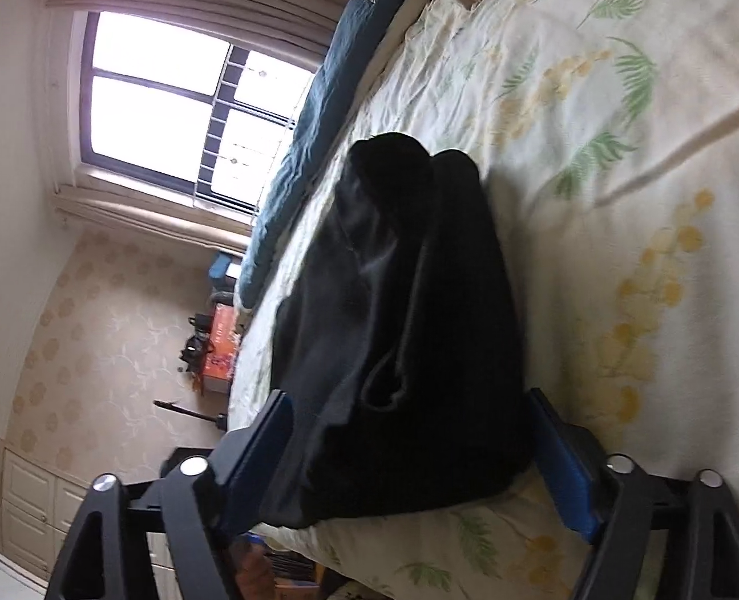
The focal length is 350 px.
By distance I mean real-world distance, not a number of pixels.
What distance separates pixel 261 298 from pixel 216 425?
1.203m

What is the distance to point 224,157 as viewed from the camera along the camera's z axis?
188.2 centimetres

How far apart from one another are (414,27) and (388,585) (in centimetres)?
75.0

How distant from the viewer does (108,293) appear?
2140mm

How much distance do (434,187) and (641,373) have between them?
0.106 m

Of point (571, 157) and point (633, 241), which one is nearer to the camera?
point (633, 241)

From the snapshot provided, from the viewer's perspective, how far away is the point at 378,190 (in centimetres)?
14.2

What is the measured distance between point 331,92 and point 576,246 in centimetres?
76.1

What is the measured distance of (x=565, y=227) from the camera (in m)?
0.111

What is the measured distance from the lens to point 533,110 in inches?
5.61

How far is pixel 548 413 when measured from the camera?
0.090m

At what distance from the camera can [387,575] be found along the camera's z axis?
0.162 metres

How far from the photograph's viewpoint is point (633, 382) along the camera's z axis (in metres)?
0.074

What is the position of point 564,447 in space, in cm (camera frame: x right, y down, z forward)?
(5.0, 3.9, 7.6)

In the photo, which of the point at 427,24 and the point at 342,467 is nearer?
the point at 342,467

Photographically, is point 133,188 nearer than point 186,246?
Yes

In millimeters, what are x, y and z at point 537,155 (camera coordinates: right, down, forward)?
(73, -65, 134)

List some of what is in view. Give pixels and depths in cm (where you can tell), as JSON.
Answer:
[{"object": "blue quilt", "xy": [323, 109], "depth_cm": 72.6}, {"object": "pants", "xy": [409, 331]}, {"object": "window", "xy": [175, 109]}, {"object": "orange box", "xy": [221, 343], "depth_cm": 208.6}]
